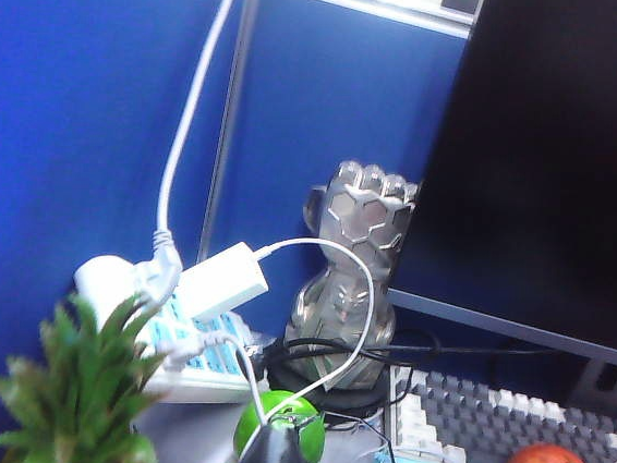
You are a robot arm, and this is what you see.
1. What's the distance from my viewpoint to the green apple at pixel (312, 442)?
roughly 43.1 centimetres
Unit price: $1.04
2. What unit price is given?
The unit price given is $1.04.
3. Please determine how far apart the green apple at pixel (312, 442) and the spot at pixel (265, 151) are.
roughly 38.1 centimetres
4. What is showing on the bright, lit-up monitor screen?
Nothing is showing, as the monitor's screen is dark.
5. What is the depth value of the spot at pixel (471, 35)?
roughly 41.5 centimetres
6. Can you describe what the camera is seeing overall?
The view is tilted and shows a cluttered desk in front of a blue partition, with a dark monitor and a keyboard on the right. A clear, fist-shaped object stands near the middle, with white plugs and cables to its left. A spiky green plant is at the lower left, and round green and red objects are near the bottom edge.
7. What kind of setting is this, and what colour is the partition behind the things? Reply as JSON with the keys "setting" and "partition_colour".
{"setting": "desk", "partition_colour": "blue"}
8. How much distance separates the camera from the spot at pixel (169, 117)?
roughly 45.9 centimetres
